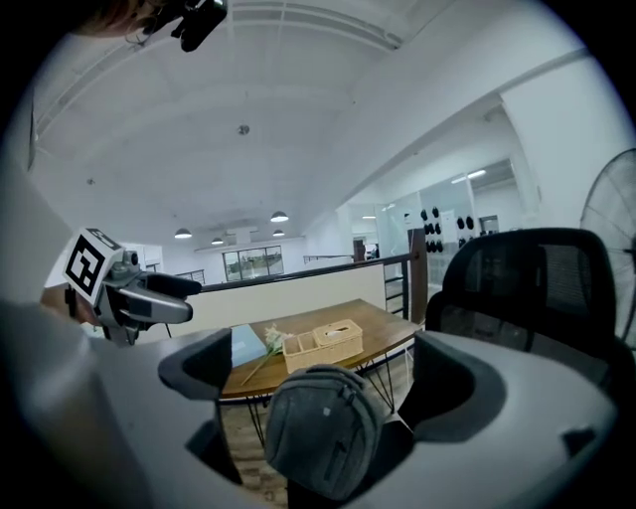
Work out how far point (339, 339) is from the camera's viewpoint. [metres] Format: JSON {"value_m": 0.52}
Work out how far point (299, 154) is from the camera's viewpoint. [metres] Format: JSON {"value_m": 3.20}
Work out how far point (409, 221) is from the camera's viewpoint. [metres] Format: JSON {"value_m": 3.49}
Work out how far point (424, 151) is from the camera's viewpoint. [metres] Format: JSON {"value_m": 2.49}
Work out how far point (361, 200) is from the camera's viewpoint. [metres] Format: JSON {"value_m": 3.94}
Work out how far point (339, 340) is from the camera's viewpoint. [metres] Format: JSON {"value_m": 0.51}
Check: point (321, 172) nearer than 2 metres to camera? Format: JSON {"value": false}
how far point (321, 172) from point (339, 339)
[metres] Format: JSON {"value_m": 3.90}
